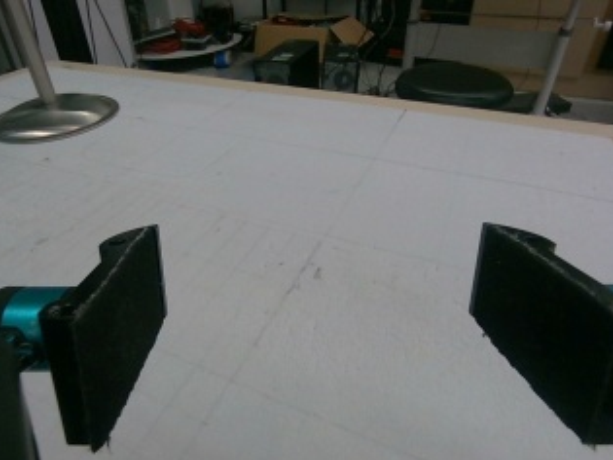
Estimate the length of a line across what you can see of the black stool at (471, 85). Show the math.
Physical span ≈ 29.6 cm
Endpoints: (400, 77), (512, 91)
Span in pixels = √((512 − 400)² + (91 − 77)²) = 113 px
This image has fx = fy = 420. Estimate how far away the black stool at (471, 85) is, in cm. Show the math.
Distance from the camera = focal length × physical span ÷ span in pixels = 420 × 29.6 ÷ 113 = 110.0 cm
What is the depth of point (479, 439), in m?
0.178
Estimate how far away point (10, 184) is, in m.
0.375
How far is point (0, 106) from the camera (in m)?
0.548
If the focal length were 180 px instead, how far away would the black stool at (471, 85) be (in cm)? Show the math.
Distance from the camera = focal length × physical span ÷ span in pixels = 180 × 29.6 ÷ 113 = 47.2 cm
